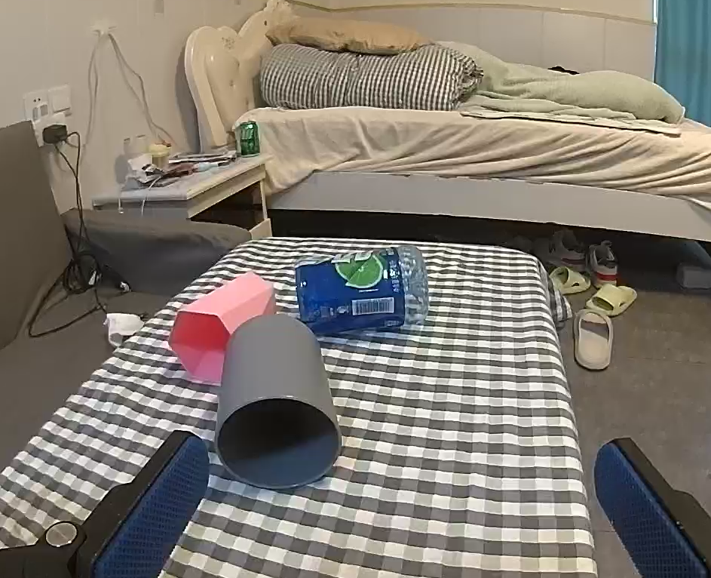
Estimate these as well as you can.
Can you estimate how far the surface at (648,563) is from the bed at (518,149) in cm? 149
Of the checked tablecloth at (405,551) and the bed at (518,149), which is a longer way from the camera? bed
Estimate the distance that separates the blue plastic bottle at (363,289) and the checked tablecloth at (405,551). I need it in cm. 22
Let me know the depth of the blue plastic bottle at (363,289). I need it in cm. 39
